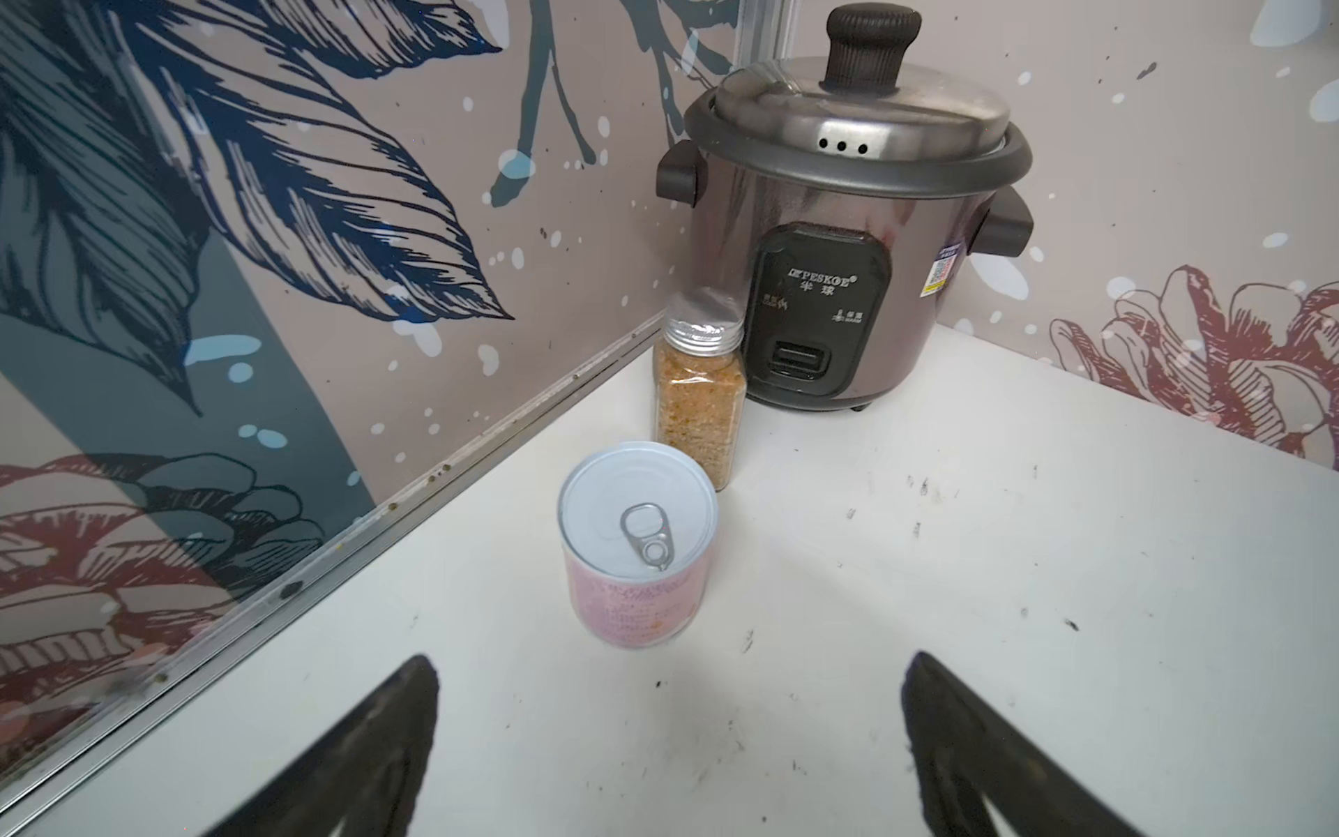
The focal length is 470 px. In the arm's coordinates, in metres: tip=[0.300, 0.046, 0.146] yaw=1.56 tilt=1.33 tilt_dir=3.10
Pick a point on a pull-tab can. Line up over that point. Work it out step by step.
Pull-tab can: pixel (639, 513)
Going straight down, the gripper lands at: (636, 826)
Error right in the picture: about -0.006 m
Error up in the picture: about 0.095 m
Picture right, in the arm's axes = (cos(yaw), sin(yaw)) = (cos(1.56), sin(1.56)) = (0.011, 1.000)
Picture up, in the arm's axes = (-sin(yaw), cos(yaw)) = (-1.000, 0.011)
Move = error right * picture right + error up * picture up = -0.006 * (0.011, 1.000) + 0.095 * (-1.000, 0.011) = (-0.095, -0.005) m
New position = tip + move = (0.300, 0.046) + (-0.095, -0.005) = (0.205, 0.041) m
Length of the move = sqrt((-0.095)^2 + (-0.005)^2) = 0.095 m
Already lined up (within 0.02 m)? 0.095 >= 0.02, so no
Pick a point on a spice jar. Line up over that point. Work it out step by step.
Spice jar: pixel (699, 364)
Going straight down, the gripper lands at: (636, 826)
Error right in the picture: about 0.021 m
Error up in the picture: about 0.157 m
Picture right, in the arm's axes = (cos(yaw), sin(yaw)) = (cos(1.56), sin(1.56)) = (0.011, 1.000)
Picture up, in the arm's axes = (-sin(yaw), cos(yaw)) = (-1.000, 0.011)
Move = error right * picture right + error up * picture up = 0.021 * (0.011, 1.000) + 0.157 * (-1.000, 0.011) = (-0.157, 0.023) m
New position = tip + move = (0.300, 0.046) + (-0.157, 0.023) = (0.143, 0.069) m
Length of the move = sqrt((-0.157)^2 + 0.023^2) = 0.159 m
Already lined up (within 0.02 m)? 0.159 >= 0.02, so no
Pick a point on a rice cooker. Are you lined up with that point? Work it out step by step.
Rice cooker: pixel (848, 164)
Going straight down, the gripper lands at: (636, 826)
Error right in the picture: about 0.086 m
Error up in the picture: about 0.204 m
Picture right, in the arm's axes = (cos(yaw), sin(yaw)) = (cos(1.56), sin(1.56)) = (0.011, 1.000)
Picture up, in the arm's axes = (-sin(yaw), cos(yaw)) = (-1.000, 0.011)
Move = error right * picture right + error up * picture up = 0.086 * (0.011, 1.000) + 0.204 * (-1.000, 0.011) = (-0.203, 0.088) m
New position = tip + move = (0.300, 0.046) + (-0.203, 0.088) = (0.097, 0.134) m
Length of the move = sqrt((-0.203)^2 + 0.088^2) = 0.221 m
Lined up (within 0.02 m)? 0.221 >= 0.02, so no
